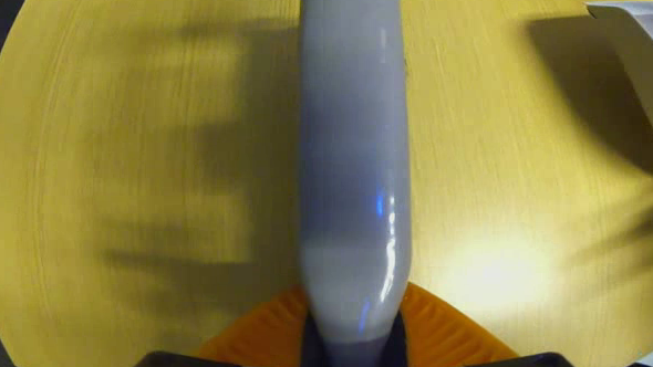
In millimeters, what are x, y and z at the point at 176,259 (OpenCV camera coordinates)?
(-78, 48, 172)

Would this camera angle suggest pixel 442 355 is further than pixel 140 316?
No

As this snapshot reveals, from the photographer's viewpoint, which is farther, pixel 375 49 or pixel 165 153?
pixel 165 153

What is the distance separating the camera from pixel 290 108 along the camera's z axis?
182 mm

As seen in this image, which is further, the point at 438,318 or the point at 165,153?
the point at 165,153

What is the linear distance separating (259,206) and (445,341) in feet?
0.367

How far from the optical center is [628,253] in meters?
0.167

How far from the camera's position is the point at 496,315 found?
16.6 centimetres

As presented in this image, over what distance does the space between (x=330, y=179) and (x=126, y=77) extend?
0.159 metres

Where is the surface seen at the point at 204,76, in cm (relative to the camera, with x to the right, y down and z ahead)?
(-7.0, -6.5, 18.2)

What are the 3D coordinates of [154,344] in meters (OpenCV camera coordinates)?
(-0.096, 0.107, 0.164)

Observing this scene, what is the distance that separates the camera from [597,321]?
0.534 ft

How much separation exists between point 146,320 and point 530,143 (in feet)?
0.794

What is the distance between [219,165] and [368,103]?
0.323 feet

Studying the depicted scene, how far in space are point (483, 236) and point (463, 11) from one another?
15.5 cm

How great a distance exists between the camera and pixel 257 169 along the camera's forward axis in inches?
6.93

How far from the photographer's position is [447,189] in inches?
6.86

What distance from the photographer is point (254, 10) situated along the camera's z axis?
0.187 m

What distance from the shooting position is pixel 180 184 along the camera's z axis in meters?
0.176

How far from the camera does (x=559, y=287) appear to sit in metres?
0.167

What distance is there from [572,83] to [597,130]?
39mm
